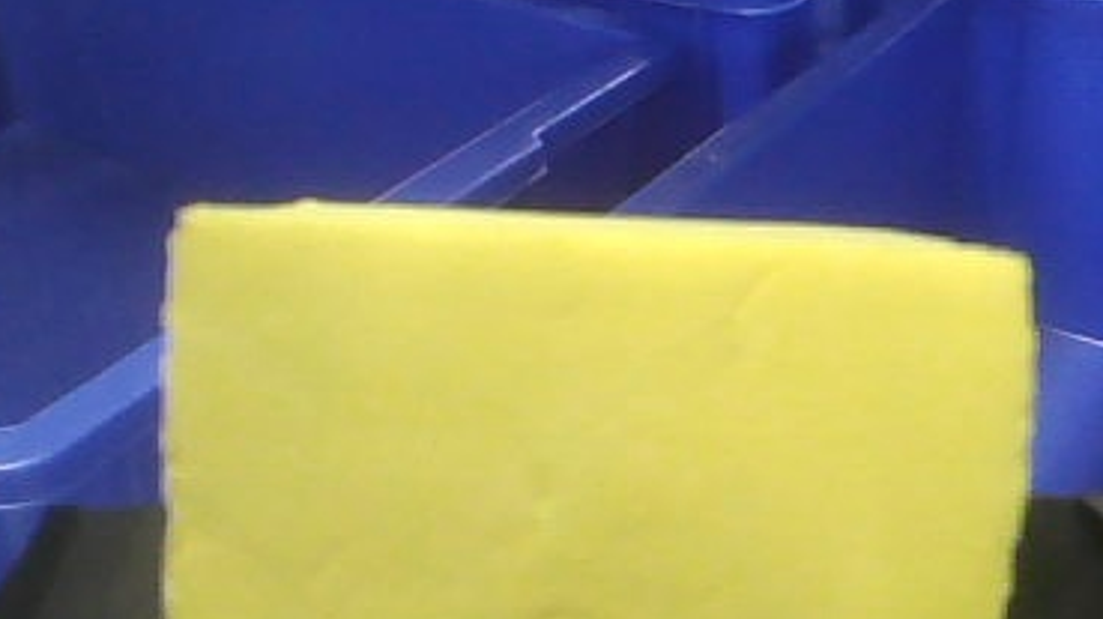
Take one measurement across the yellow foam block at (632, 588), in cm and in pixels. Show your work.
True size ≈ 5.2 cm
Opposite edges: (165, 583), (1008, 593)
Size in the image = √((1008 − 165)² + (593 − 583)²) = 843 px
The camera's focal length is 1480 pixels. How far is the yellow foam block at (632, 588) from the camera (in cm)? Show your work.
Distance from the camera = focal length × true size / size in the image = 1480 × 5.2 / 843 = 9.1 cm
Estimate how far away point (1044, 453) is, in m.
0.620
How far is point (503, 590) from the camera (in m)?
0.090
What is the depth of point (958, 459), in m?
0.093
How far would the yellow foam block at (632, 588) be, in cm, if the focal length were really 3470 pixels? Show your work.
Distance from the camera = focal length × true size / size in the image = 3470 × 5.2 / 843 = 21.4 cm
